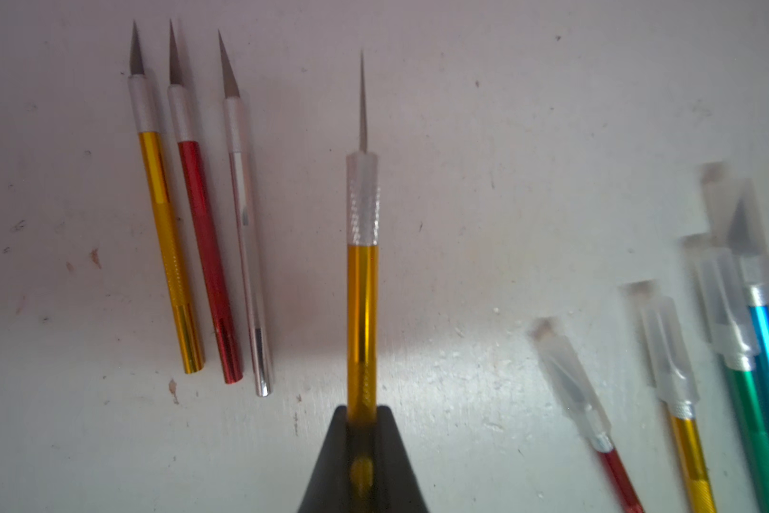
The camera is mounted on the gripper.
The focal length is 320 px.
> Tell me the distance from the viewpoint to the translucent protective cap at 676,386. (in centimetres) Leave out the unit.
13.6
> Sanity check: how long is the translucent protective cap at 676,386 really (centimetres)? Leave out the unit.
5.2
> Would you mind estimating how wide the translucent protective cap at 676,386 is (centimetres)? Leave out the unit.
1.6
